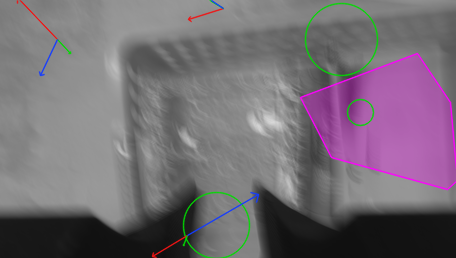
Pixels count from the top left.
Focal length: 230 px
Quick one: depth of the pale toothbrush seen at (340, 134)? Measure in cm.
19.8 cm
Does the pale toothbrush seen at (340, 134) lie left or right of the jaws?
Right
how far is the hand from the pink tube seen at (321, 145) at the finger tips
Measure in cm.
10.1 cm
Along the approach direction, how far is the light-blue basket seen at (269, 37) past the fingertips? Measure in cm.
8.2 cm
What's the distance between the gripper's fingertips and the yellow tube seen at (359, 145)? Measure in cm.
12.1 cm
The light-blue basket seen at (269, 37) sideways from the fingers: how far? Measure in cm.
Right 3.0 cm
